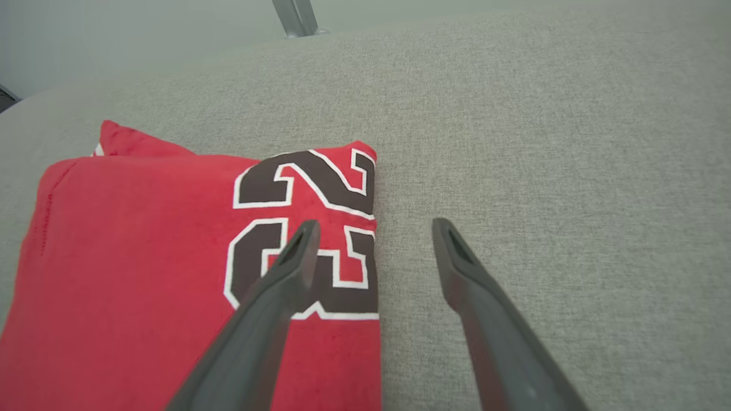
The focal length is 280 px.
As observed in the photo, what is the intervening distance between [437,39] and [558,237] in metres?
0.210

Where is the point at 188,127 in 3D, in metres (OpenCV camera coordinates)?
(-0.157, -0.069, 0.248)

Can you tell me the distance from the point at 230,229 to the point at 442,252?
10.2 cm

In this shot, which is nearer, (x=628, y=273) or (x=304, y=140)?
(x=628, y=273)

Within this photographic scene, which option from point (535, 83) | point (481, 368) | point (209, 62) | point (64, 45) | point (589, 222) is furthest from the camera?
point (64, 45)

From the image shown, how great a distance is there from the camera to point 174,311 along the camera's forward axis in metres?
0.129

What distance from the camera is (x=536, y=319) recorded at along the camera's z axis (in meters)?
0.126

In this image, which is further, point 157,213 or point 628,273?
point 157,213

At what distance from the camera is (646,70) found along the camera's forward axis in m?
0.194

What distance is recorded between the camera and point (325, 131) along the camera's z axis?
21.2 centimetres

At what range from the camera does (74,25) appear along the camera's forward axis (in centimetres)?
64.2

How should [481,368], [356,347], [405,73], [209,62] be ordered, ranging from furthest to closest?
[209,62] > [405,73] > [356,347] > [481,368]

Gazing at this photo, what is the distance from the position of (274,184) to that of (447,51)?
200 mm

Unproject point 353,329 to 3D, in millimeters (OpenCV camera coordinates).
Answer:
(-5, 53, 120)

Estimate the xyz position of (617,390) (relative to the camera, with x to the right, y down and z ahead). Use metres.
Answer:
(0.103, 0.076, 0.109)

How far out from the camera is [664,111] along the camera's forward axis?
0.172 metres

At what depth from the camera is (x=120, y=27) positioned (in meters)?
0.643

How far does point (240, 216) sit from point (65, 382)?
0.113 metres

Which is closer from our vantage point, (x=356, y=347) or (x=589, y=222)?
(x=356, y=347)

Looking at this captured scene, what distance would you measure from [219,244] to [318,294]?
5.7 centimetres

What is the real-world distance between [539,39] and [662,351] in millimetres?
236

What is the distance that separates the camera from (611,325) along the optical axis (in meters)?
0.120

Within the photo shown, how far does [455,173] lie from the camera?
173mm
